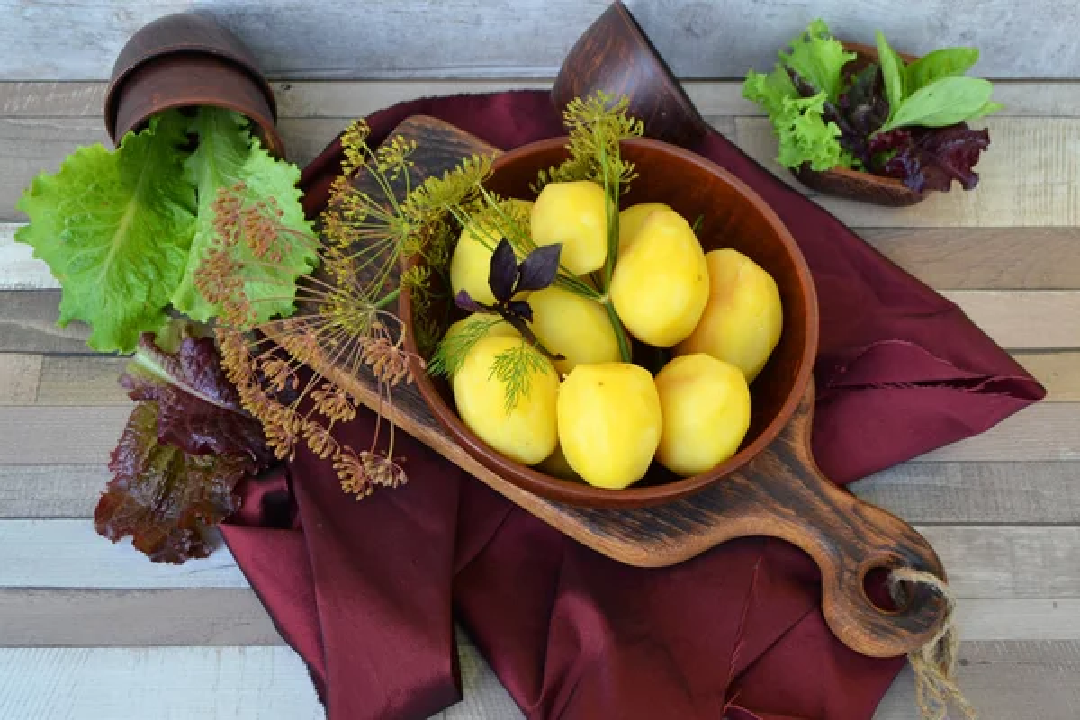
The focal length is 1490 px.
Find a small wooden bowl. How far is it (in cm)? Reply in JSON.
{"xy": [715, 233], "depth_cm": 78.2}
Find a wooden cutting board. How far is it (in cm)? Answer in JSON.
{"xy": [715, 506], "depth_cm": 77.3}
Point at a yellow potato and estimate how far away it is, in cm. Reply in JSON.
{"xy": [661, 281], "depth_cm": 69.4}
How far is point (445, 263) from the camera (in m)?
0.752
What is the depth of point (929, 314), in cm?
87.1
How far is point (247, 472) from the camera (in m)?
0.822
